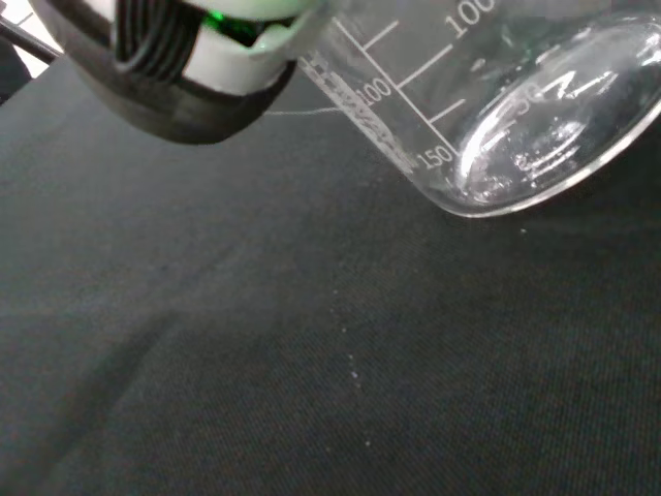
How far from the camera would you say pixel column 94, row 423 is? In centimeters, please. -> That's 16.1 cm.
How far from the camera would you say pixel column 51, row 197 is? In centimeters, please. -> That's 31.6 cm.
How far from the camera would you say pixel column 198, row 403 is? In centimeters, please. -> That's 14.6 cm.
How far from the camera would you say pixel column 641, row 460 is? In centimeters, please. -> That's 8.9 cm.
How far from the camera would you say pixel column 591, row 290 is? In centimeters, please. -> That's 11.4 cm.
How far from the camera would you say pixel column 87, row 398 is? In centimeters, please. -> That's 17.0 cm.
